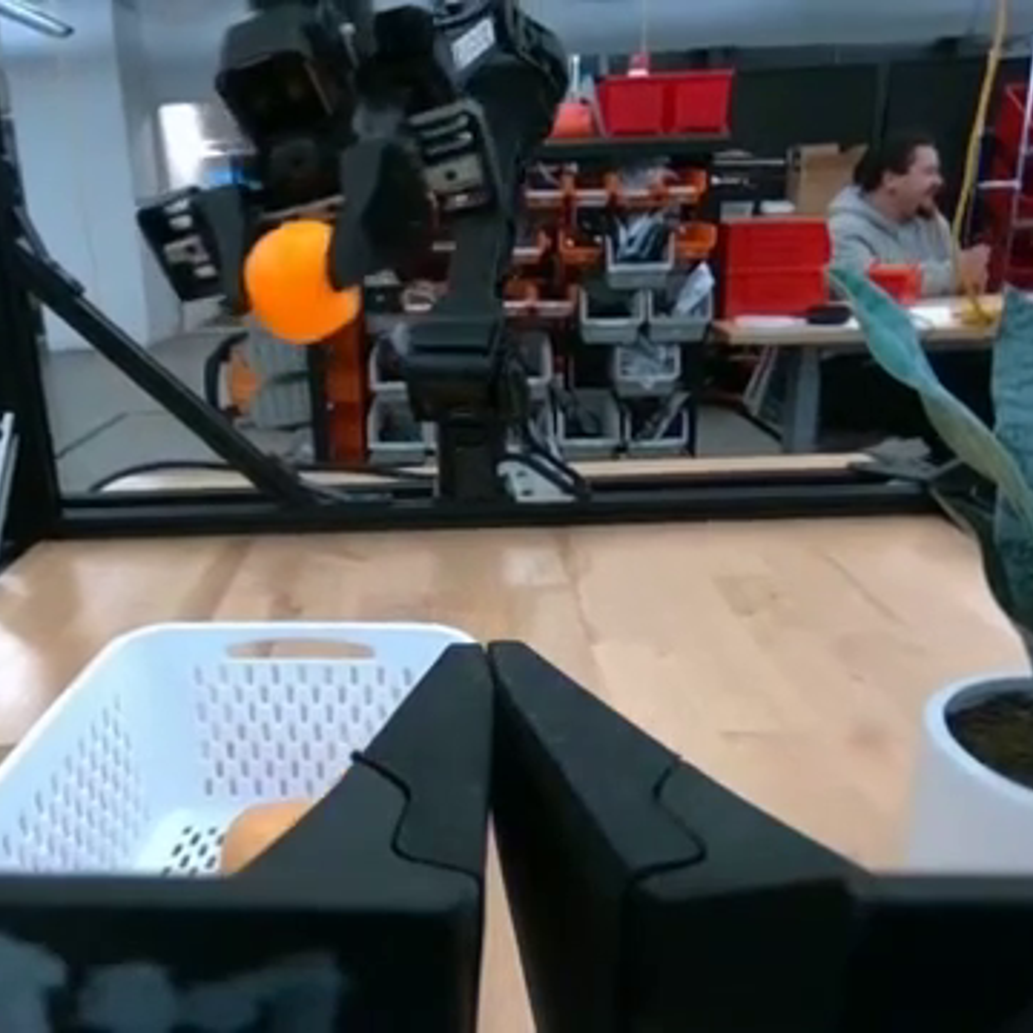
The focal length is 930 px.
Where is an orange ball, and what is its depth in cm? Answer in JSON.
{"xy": [302, 305], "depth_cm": 40.5}
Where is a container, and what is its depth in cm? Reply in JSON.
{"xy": [210, 721], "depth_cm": 37.7}
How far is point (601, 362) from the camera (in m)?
2.075
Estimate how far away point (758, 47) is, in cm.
358.7
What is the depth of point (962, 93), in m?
3.431
